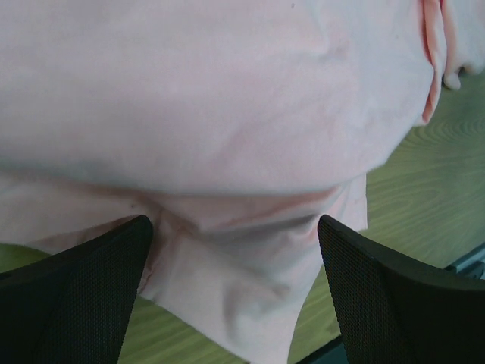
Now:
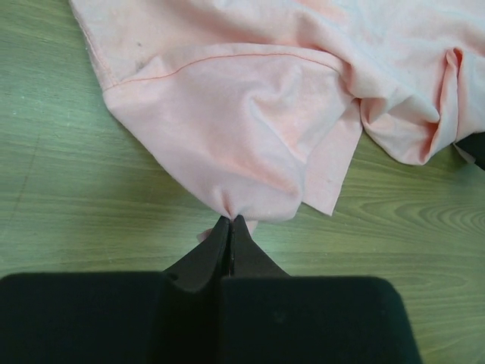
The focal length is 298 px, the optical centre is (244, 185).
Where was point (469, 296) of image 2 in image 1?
[440, 207]
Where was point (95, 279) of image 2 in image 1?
on the gripper
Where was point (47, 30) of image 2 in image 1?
out of view
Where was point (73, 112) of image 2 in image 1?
out of view
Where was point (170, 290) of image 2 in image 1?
on the gripper
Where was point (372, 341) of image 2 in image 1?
on the gripper
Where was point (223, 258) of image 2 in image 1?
on the gripper
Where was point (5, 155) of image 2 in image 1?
out of view
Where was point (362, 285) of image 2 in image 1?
on the gripper
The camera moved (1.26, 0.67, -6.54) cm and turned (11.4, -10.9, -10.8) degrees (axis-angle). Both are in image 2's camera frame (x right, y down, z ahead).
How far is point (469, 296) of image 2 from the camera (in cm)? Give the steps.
Same point in image 1: (440, 207)
Lens distortion: small
With the camera's turn undone = (440, 207) rotated by (-11.4, 10.9, 10.8) degrees = (532, 329)
Parallax in x = 532 − 469 = 63 px
Pixels from centre = 532 − 244 = 288 px
Depth = (focal length × move right − pixels from centre × move ahead) / parallax = (298 × 1.26 − 288 × (-6.54)) / 63 = (375.48 − (-1883.52)) / 63 = 2259 / 63 = 35.9 cm
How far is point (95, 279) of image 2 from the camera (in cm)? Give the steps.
Same point in image 1: it moves with the camera, so can't triangulate
Depth ≈ 3.4 cm
